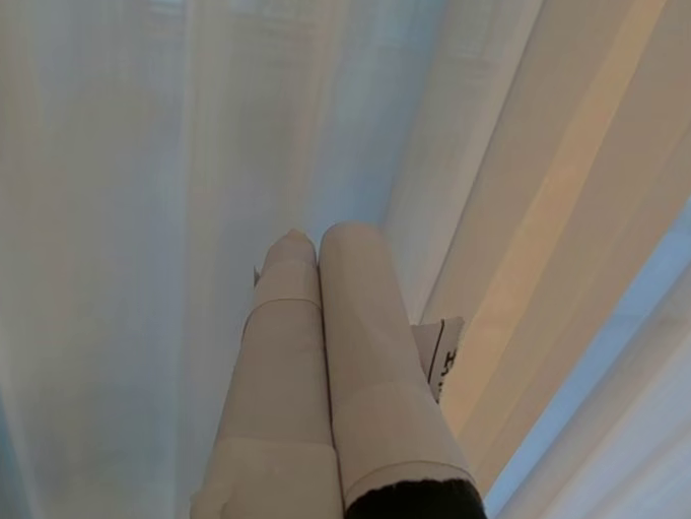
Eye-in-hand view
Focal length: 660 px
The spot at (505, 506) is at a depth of 88.0 cm.
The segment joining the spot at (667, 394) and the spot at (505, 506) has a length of 29.2 cm.
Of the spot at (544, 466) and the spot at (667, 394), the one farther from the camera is the spot at (544, 466).
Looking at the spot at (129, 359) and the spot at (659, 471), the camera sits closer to the spot at (129, 359).
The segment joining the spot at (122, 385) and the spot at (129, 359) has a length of 4.4 cm.
